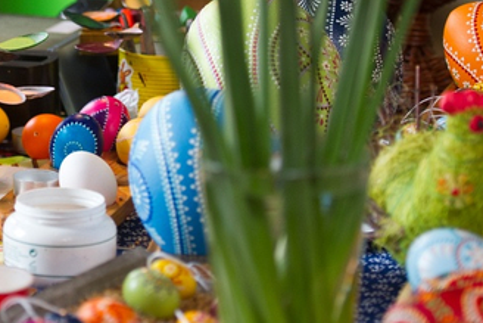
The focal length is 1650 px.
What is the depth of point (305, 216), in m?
0.92
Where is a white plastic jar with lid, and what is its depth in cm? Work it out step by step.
Location: (58, 233)
Edges: (3, 241), (115, 226)
Apparent size = sqrt((115 - 3)**2 + (241 - 226)**2) = 113 px
Real size ~ 8.1 cm
Depth = focal length * real size / apparent size = 1650 * 8.1 / 113 = 118.3 cm
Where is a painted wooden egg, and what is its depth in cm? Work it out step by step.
Location: (171, 174)
Edges: (170, 93), (173, 254)
Apparent size = sqrt((173 - 170)**2 + (254 - 93)**2) = 161 px
Real size ~ 11.5 cm
Depth = focal length * real size / apparent size = 1650 * 11.5 / 161 = 117.9 cm
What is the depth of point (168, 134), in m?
1.19
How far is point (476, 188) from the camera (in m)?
1.12
